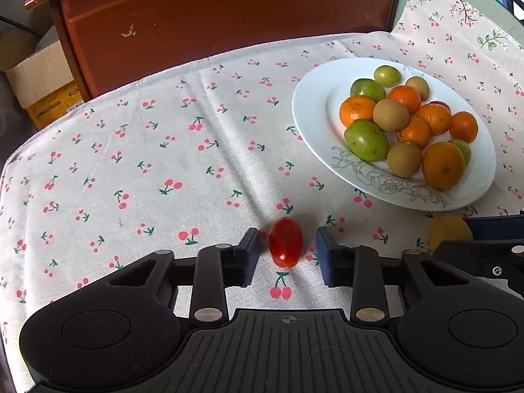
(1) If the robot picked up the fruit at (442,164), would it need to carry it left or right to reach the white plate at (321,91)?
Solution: left
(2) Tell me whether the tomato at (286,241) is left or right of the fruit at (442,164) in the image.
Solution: left
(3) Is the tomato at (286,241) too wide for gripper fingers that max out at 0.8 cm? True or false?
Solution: true
